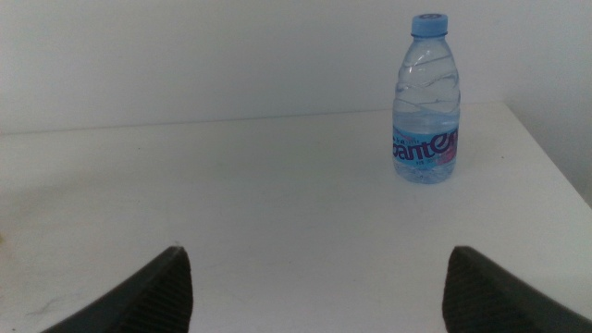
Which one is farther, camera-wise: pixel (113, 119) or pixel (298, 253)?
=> Pixel (113, 119) is deeper.
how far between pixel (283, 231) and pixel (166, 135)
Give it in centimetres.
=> Looks like 29.1 cm.
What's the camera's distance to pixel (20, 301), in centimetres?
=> Roughly 35.4 cm from the viewpoint.
